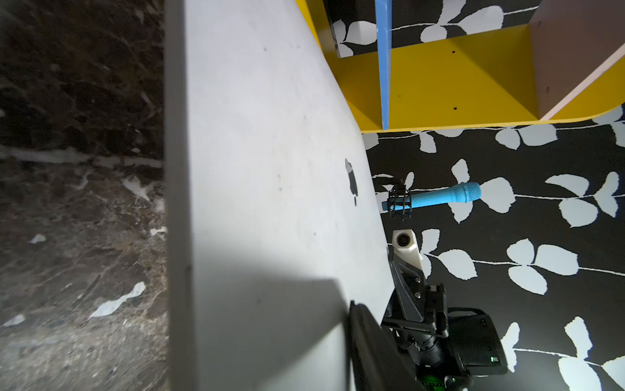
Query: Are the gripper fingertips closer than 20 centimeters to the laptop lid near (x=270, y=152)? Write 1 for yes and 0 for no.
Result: 1
